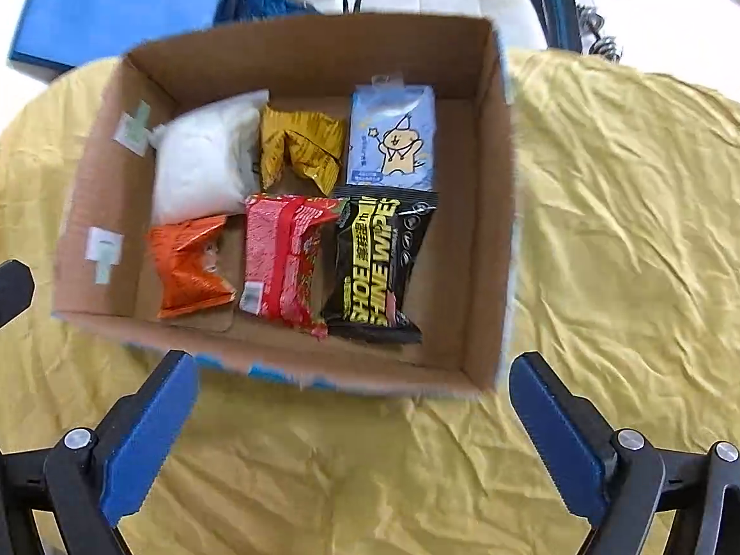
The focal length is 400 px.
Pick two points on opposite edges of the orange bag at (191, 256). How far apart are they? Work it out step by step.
Real size ≈ 7.7 cm
Opposite edges: (187, 220), (198, 312)
Size in pixels = sqrt((198 - 187)^2 + (312 - 220)^2) = 93 px
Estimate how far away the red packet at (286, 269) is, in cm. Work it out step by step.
Real size ≈ 9.6 cm
Opposite edges: (282, 323), (293, 196)
Size in pixels = sqrt((293 - 282)^2 + (323 - 196)^2) = 127 px
Distance from the camera = focal length * real size / size in pixels = 400 * 9.6 / 127 = 30.2 cm
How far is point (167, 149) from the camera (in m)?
0.311
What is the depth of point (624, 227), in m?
0.290
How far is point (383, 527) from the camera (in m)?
0.264
